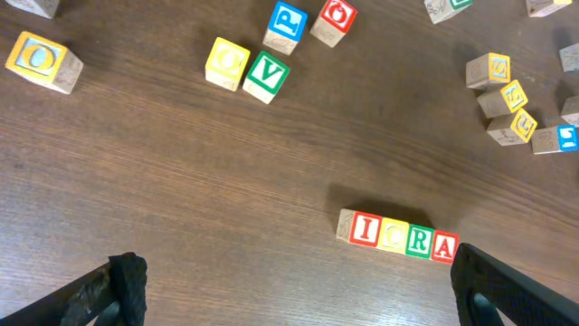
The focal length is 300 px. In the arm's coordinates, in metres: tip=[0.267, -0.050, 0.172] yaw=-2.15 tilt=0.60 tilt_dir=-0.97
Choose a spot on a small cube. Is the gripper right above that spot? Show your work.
Small cube: at (511, 128)
Going straight down, the gripper lands at: (237, 217)
Offset right in the image ~ 0.299 m
Offset up in the image ~ 0.098 m
Image right, in the arm's axes = (cos(yaw), sin(yaw)) = (cos(-2.15), sin(-2.15)) = (-0.547, -0.837)
Image up, in the arm's axes = (-sin(yaw), cos(yaw)) = (0.837, -0.547)
Move = offset right * image right + offset up * image up = 0.299 * (-0.547, -0.837) + 0.098 * (0.837, -0.547) = (-0.082, -0.304) m
Goal = tip + move = (0.267, -0.050) + (-0.082, -0.304) = (0.185, -0.354) m
Distance to move = sqrt((-0.082)**2 + (-0.304)**2) = 0.315 m
Lined up (within 0.02 m)? 0.315 >= 0.02, so no
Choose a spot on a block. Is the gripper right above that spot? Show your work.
Block: at (41, 60)
Going straight down, the gripper lands at: (237, 217)
Offset right in the image ~ -0.149 m
Offset up in the image ~ 0.119 m
Image right, in the arm's axes = (cos(yaw), sin(yaw)) = (cos(-2.15), sin(-2.15)) = (-0.547, -0.837)
Image up, in the arm's axes = (-sin(yaw), cos(yaw)) = (0.837, -0.547)
Move = offset right * image right + offset up * image up = -0.149 * (-0.547, -0.837) + 0.119 * (0.837, -0.547) = (0.181, 0.060) m
Goal = tip + move = (0.267, -0.050) + (0.181, 0.060) = (0.448, 0.010) m
Distance to move = sqrt(0.181**2 + 0.060**2) = 0.191 m
Lined up (within 0.02 m)? 0.191 >= 0.02, so no
